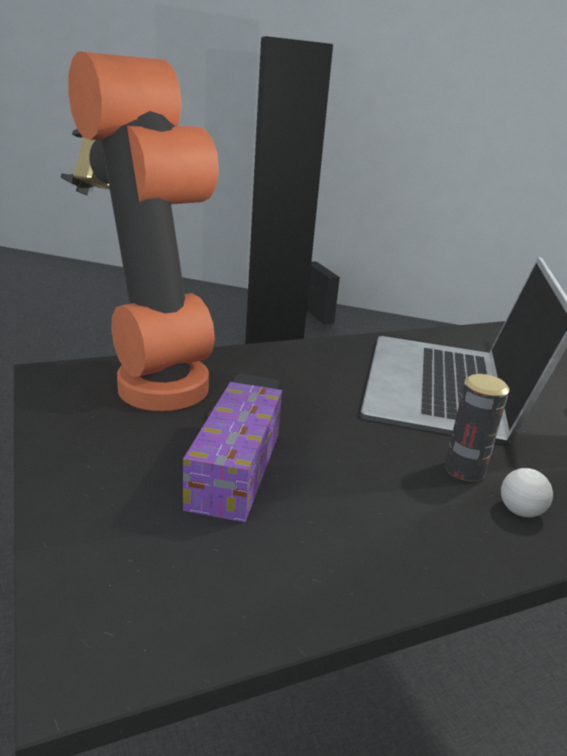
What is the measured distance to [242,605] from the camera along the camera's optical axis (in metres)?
0.559

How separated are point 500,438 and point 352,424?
21.3cm

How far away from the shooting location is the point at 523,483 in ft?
2.246

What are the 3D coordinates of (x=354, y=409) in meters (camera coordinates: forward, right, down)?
(0.914, 0.109, 0.049)

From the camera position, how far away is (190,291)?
3487 mm

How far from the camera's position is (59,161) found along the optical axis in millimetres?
3640

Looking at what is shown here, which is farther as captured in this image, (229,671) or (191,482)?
(191,482)

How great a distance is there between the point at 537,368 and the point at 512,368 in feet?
0.386

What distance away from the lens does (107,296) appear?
331.3 cm

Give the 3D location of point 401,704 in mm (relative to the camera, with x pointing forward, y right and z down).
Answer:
(1248, 249, 690)

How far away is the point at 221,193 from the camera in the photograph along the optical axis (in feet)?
11.240

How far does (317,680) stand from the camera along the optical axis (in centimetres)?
128.4

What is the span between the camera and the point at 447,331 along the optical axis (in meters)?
1.243

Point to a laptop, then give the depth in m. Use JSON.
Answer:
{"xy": [440, 371], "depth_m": 1.031}

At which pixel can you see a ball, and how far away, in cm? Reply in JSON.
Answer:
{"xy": [526, 492], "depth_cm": 67.9}

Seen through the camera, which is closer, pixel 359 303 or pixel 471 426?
pixel 471 426

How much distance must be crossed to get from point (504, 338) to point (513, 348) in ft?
0.269

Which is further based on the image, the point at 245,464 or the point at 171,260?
the point at 171,260

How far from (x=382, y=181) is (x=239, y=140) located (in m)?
0.826
